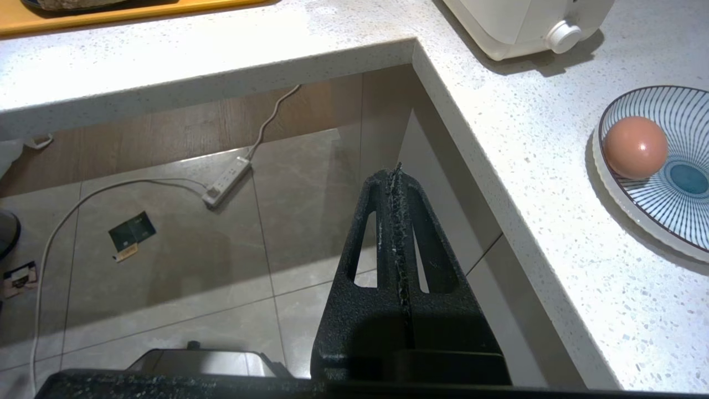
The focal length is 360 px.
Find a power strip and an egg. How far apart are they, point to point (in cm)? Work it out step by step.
Power strip: pixel (217, 190), depth ≈ 122.6 cm
Egg: pixel (636, 139), depth ≈ 28.7 cm
Offset in the image plane ≈ 70.6 cm
Depth offset = 122.6 − 28.7 = 93.9 cm
Distance = √(offset in the image plane² + depth offset²) = √(70.6² + 93.9²) = 117.5 cm
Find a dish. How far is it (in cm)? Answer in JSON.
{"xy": [663, 201], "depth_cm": 30.1}
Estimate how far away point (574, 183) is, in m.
0.32
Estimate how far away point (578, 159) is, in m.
0.33
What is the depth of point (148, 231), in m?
1.18
